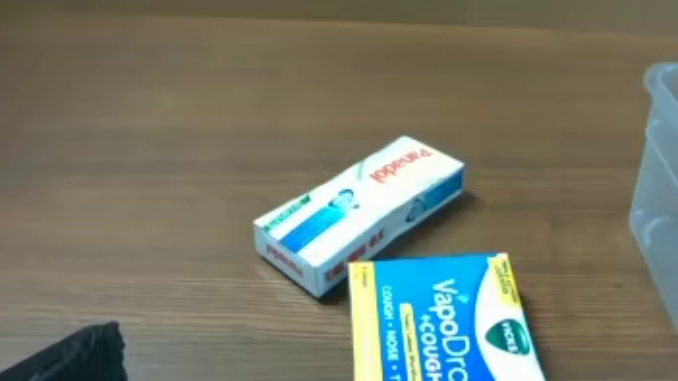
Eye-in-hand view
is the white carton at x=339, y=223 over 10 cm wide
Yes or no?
no
